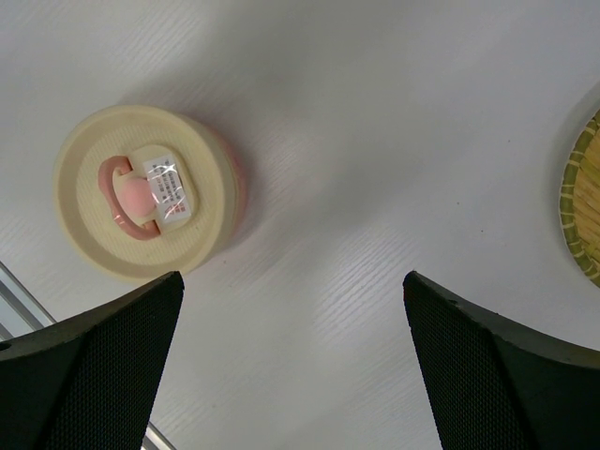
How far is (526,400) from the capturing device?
71 mm

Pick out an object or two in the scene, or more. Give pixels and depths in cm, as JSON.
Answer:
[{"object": "pink lunch box", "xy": [89, 205], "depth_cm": 23.9}, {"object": "woven plate", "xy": [583, 202], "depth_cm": 25.8}]

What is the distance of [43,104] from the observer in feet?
0.958

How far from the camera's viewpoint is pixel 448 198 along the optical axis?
280 millimetres

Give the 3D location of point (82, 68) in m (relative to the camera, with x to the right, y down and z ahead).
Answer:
(-0.170, -0.125, 0.285)

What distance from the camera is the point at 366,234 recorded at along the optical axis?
0.948 ft

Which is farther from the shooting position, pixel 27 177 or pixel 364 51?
pixel 27 177

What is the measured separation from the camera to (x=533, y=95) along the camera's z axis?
0.864ft

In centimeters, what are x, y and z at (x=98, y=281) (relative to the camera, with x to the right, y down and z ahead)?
(-17.2, 4.6, 31.3)

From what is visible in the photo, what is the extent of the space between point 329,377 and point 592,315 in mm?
214

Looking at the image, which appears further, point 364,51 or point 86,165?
point 364,51

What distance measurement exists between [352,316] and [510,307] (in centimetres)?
12.5

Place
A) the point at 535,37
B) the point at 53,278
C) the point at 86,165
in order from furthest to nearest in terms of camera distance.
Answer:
the point at 53,278 → the point at 535,37 → the point at 86,165

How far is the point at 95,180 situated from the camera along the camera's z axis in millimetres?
236

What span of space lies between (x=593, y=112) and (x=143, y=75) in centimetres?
33.6

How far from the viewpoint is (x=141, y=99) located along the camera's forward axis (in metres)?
0.285

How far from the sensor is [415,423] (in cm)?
31.2

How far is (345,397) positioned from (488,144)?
23.5cm
